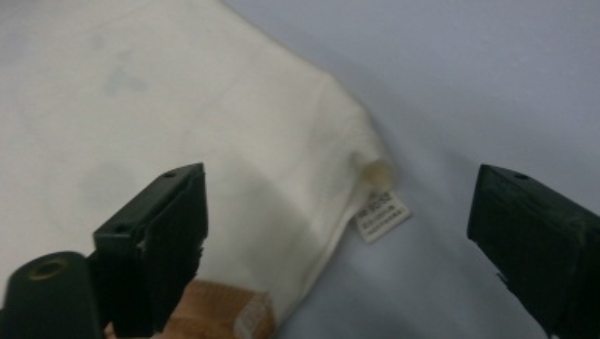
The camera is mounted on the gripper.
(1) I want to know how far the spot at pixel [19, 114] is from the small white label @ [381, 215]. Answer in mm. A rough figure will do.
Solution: Looks like 174 mm.
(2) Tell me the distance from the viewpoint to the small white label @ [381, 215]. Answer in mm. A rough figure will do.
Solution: The depth is 118 mm.
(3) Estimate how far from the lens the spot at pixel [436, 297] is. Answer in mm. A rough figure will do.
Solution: Looks like 106 mm.
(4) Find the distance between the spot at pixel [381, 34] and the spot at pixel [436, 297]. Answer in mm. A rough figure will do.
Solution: Close to 111 mm.
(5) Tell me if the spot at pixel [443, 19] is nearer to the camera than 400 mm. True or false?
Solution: True
